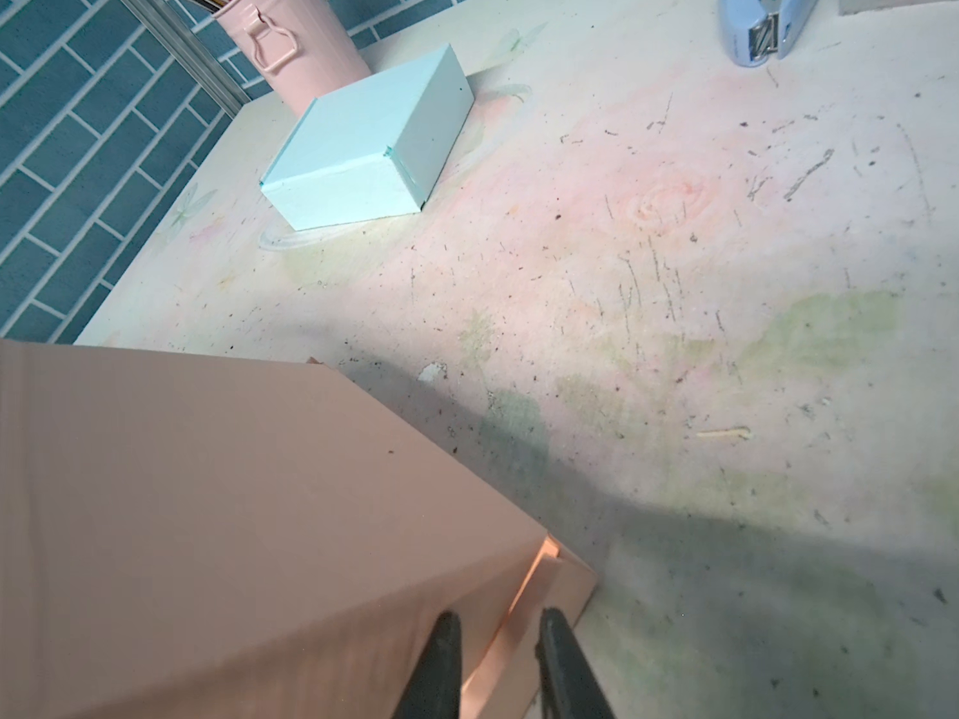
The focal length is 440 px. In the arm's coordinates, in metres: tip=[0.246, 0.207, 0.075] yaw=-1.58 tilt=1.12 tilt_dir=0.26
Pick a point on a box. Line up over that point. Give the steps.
Box: pixel (356, 167)
Spot straight below the gripper: (527, 641)
Error right in the picture ≈ -0.110 m
Error up in the picture ≈ 0.267 m
Picture right, in the arm's axes = (cos(yaw), sin(yaw)) = (cos(-1.58), sin(-1.58)) = (-0.009, -1.000)
Picture up, in the arm's axes = (-sin(yaw), cos(yaw)) = (1.000, -0.009)
Move = error right · picture right + error up · picture up = -0.110 · (-0.009, -1.000) + 0.267 · (1.000, -0.009) = (0.268, 0.108) m
Goal = tip + move = (0.246, 0.207) + (0.268, 0.108) = (0.514, 0.315) m
Distance to move = √(0.268² + 0.108²) = 0.289 m
Lined up to begin with (within 0.02 m)? 0.289 ≥ 0.02, so no
